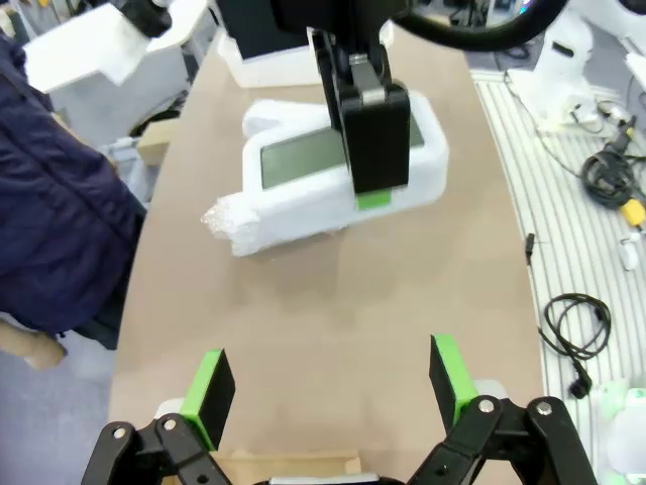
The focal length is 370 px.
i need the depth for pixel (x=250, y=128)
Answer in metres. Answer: Close to 0.54 m.
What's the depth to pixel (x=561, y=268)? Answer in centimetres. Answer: I'd say 60 cm.
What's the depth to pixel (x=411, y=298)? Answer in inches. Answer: The camera is 19 in from pixel (x=411, y=298).
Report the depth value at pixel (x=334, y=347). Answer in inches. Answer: Close to 18 in.
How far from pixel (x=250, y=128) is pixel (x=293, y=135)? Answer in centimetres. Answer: 33 cm or so.
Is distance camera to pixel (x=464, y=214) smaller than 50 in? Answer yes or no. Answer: yes
